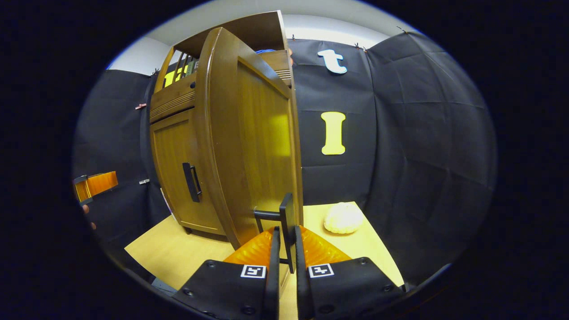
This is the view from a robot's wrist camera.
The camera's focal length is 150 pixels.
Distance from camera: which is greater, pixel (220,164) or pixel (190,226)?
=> Pixel (190,226)
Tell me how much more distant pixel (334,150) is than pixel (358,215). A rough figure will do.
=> Approx. 44 centimeters
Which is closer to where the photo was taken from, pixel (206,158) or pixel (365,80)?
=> Pixel (206,158)
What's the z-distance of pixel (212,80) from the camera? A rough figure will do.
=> Approx. 8 centimeters
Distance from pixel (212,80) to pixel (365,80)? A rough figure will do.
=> Approx. 123 centimeters
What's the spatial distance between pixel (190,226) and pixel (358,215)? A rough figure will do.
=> Approx. 76 centimeters
